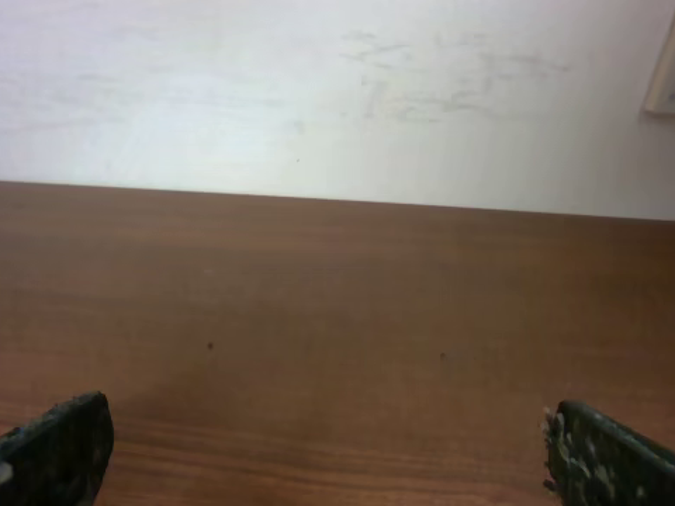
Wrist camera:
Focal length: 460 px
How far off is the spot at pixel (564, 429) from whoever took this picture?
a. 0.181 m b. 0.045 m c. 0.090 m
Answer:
c. 0.090 m
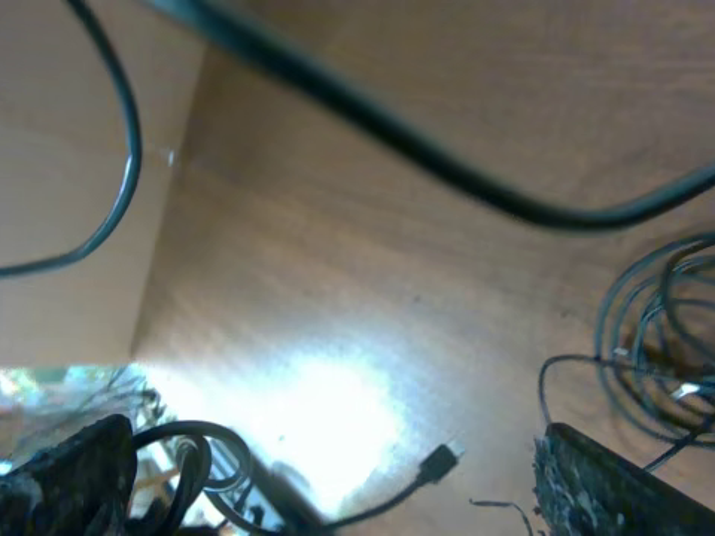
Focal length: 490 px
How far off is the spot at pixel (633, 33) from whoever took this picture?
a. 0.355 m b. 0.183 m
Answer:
a. 0.355 m
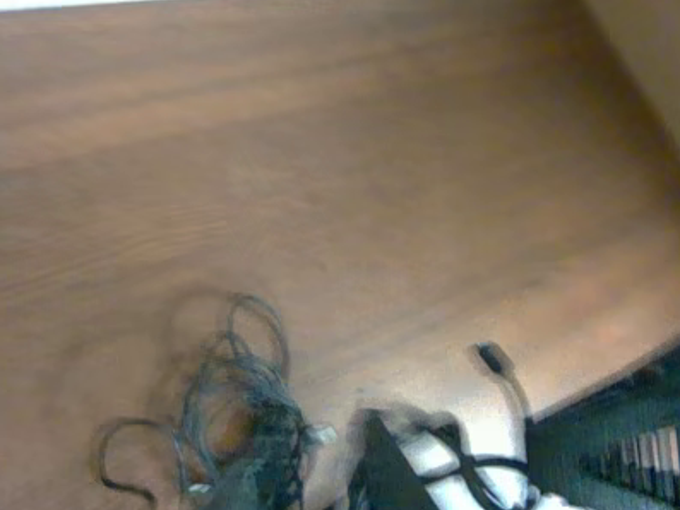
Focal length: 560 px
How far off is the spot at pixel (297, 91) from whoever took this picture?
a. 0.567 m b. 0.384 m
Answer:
a. 0.567 m
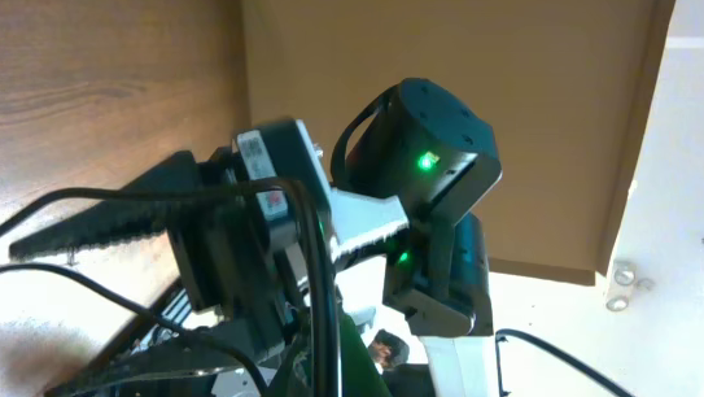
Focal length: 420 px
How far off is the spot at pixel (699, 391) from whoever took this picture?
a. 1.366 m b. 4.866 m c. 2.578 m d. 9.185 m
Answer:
c. 2.578 m
